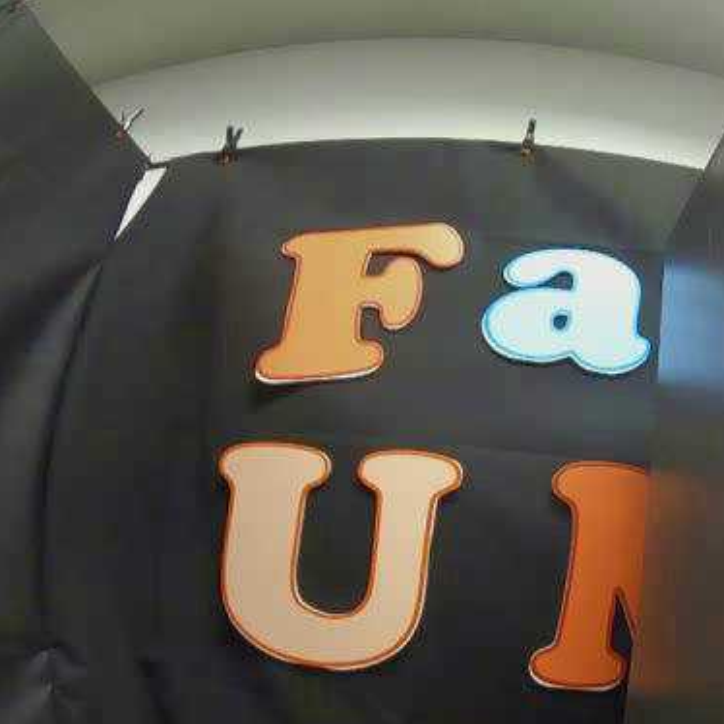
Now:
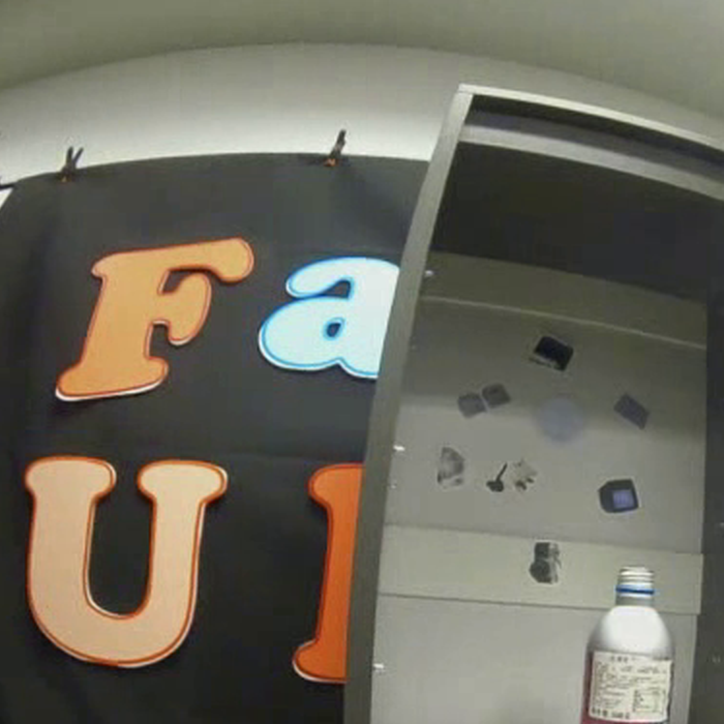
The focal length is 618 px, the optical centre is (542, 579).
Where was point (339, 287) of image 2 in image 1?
[560, 278]
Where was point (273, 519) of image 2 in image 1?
[510, 517]
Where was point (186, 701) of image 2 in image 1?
[400, 706]
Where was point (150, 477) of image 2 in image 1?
[372, 467]
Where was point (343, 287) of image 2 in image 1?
[564, 278]
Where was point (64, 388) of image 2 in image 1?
[265, 369]
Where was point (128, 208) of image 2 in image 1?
[310, 188]
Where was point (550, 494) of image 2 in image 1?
out of view
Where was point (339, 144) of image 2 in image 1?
[530, 133]
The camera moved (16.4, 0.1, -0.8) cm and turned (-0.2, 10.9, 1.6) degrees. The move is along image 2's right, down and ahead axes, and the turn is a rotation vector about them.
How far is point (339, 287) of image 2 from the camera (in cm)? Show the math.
In image 1: (560, 278)
Lens distortion: too large to triangulate
Depth ≈ 79.2 cm
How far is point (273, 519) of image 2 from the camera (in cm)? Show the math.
In image 1: (510, 517)
Lens distortion: too large to triangulate
Depth ≈ 73.9 cm
